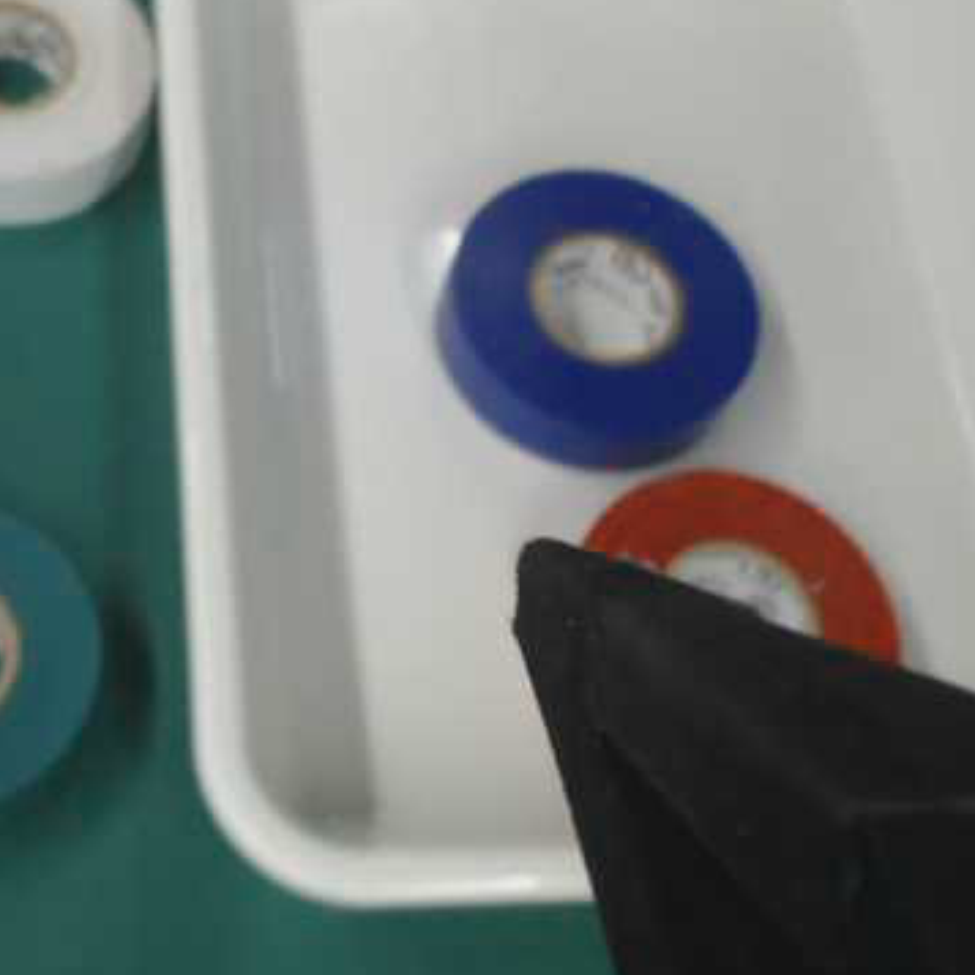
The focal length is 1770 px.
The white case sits 43 cm from the camera.
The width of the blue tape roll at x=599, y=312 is 7 cm.
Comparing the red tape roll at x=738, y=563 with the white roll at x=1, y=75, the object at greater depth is the white roll.
